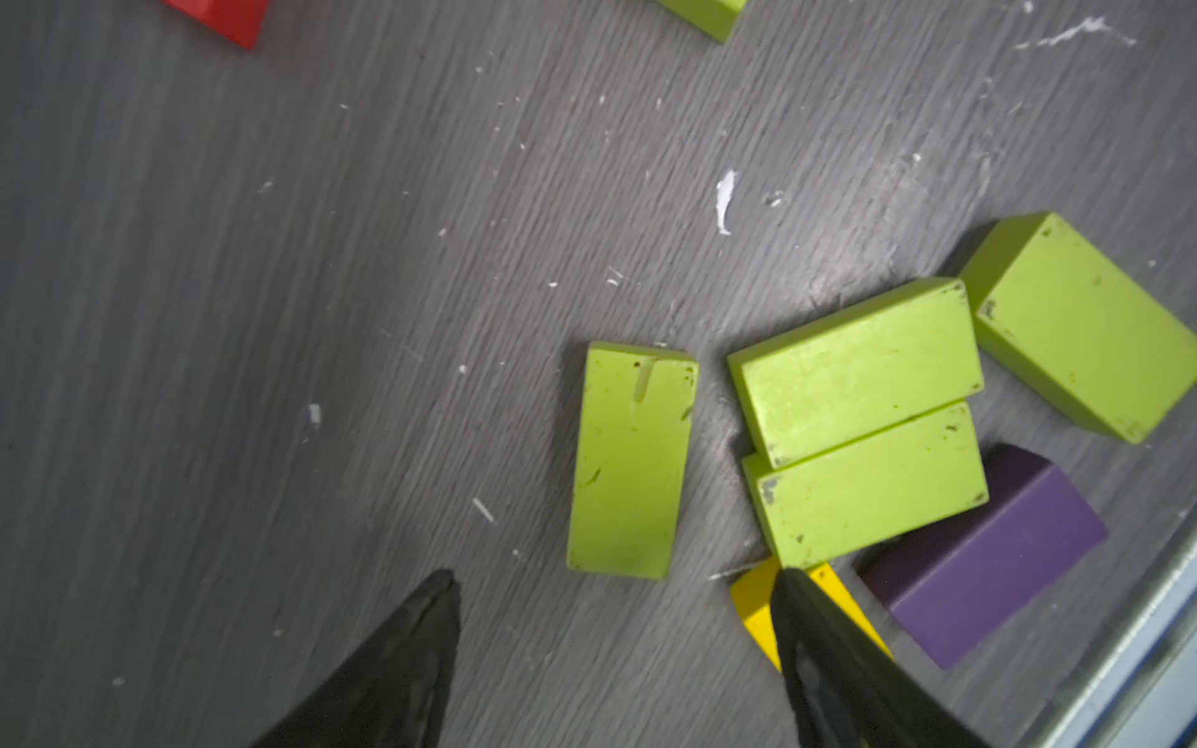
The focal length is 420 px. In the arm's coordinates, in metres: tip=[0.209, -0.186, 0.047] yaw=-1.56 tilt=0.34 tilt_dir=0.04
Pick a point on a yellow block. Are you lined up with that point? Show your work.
Yellow block: at (755, 608)
Where the gripper would land: (611, 545)
Offset right in the picture ≈ 0.042 m
Offset up in the picture ≈ -0.020 m
Picture right, in the arm's axes = (cos(yaw), sin(yaw)) = (cos(-1.56), sin(-1.56)) = (0.011, -1.000)
Picture up, in the arm's axes = (-sin(yaw), cos(yaw)) = (1.000, 0.011)
Move = offset right × picture right + offset up × picture up = 0.042 × (0.011, -1.000) + (-0.020) × (1.000, 0.011) = (-0.020, -0.042) m
Goal = tip + move = (0.209, -0.186) + (-0.020, -0.042) = (0.189, -0.228) m
Length of the move = √((-0.020)² + (-0.042)²) = 0.047 m
Lined up (within 0.02 m)? 0.047 ≥ 0.02, so no
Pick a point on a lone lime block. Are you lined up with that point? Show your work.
Lone lime block: at (631, 460)
Where the gripper would land: (611, 545)
Offset right in the picture ≈ 0.006 m
Offset up in the picture ≈ 0.023 m
Picture right, in the arm's axes = (cos(yaw), sin(yaw)) = (cos(-1.56), sin(-1.56)) = (0.011, -1.000)
Picture up, in the arm's axes = (-sin(yaw), cos(yaw)) = (1.000, 0.011)
Move = offset right × picture right + offset up × picture up = 0.006 × (0.011, -1.000) + 0.023 × (1.000, 0.011) = (0.023, -0.006) m
Goal = tip + move = (0.209, -0.186) + (0.023, -0.006) = (0.232, -0.192) m
Length of the move = √(0.023² + (-0.006)²) = 0.024 m
Lined up (within 0.02 m)? 0.024 ≥ 0.02, so no
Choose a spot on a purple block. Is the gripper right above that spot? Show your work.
Purple block: at (990, 555)
Where the gripper would land: (611, 545)
Offset right in the picture ≈ 0.108 m
Offset up in the picture ≈ -0.005 m
Picture right, in the arm's axes = (cos(yaw), sin(yaw)) = (cos(-1.56), sin(-1.56)) = (0.011, -1.000)
Picture up, in the arm's axes = (-sin(yaw), cos(yaw)) = (1.000, 0.011)
Move = offset right × picture right + offset up × picture up = 0.108 × (0.011, -1.000) + (-0.005) × (1.000, 0.011) = (-0.004, -0.108) m
Goal = tip + move = (0.209, -0.186) + (-0.004, -0.108) = (0.205, -0.294) m
Length of the move = √((-0.004)² + (-0.108)²) = 0.108 m
Lined up (within 0.02 m)? 0.108 ≥ 0.02, so no
